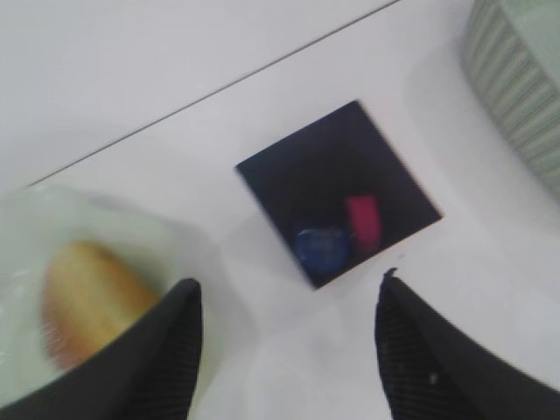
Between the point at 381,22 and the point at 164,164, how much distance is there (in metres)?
0.20

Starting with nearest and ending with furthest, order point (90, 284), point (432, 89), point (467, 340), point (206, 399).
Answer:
point (467, 340), point (90, 284), point (206, 399), point (432, 89)

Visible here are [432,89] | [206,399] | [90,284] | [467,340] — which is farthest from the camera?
[432,89]

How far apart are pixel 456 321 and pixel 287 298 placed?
0.367ft

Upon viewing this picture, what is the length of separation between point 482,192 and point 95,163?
27.5cm

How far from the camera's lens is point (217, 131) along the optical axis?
31.6cm

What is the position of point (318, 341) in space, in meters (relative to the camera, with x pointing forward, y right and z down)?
(0.285, 0.026, 0.096)

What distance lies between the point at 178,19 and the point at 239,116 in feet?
0.30

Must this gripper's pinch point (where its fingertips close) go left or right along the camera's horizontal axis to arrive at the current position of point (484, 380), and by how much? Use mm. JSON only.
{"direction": "right", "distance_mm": 32}

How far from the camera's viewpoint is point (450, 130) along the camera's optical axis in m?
0.31

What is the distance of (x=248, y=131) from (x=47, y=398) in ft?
0.86

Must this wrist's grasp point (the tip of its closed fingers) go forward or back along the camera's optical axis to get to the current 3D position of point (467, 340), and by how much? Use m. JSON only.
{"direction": "back", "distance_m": 0.034}

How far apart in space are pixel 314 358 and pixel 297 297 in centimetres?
4.0

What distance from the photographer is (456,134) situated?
0.31 m

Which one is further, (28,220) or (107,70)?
(107,70)

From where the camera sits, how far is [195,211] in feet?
1.00

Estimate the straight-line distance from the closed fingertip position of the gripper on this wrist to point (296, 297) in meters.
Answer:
0.17

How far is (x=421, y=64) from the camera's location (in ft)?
1.06

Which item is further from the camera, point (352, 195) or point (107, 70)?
point (107, 70)

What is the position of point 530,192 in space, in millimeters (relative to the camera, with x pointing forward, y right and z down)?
(301, 174, -2)

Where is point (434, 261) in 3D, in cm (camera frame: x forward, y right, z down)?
(29.4, 10.5, 4.5)

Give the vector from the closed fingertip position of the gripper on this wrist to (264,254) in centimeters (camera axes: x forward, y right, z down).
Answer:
(17.7, -1.3, 0.9)

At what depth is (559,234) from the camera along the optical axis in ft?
0.97

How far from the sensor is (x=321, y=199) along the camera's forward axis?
11.72 inches

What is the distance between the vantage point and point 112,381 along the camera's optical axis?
0.235ft

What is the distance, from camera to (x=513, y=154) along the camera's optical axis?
30.6cm
